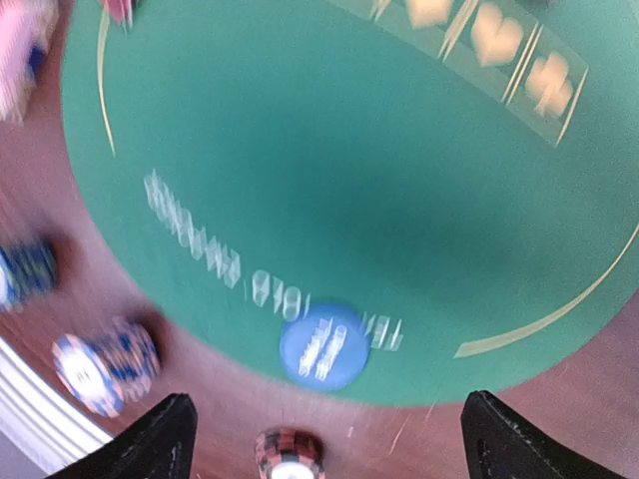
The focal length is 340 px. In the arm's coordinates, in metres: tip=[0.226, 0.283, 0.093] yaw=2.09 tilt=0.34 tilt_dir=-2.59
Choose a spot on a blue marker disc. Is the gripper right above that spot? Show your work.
Blue marker disc: pixel (324, 346)
Where the gripper would land: (331, 333)
Offset right in the image ≈ -0.003 m
Offset up in the image ≈ -0.007 m
Image right, in the arm's axes = (cos(yaw), sin(yaw)) = (cos(2.09), sin(2.09)) = (-0.496, 0.868)
Image up, in the arm's axes = (-sin(yaw), cos(yaw)) = (-0.868, -0.496)
Move = offset right · image right + offset up · image up = -0.003 · (-0.496, 0.868) + (-0.007) · (-0.868, -0.496) = (0.008, 0.001) m
Goal = tip + move = (0.226, 0.283) + (0.008, 0.001) = (0.234, 0.284) m
Length of the move = √(0.008² + 0.001²) = 0.008 m
Lined up (within 0.02 m)? 0.008 < 0.02, so yes
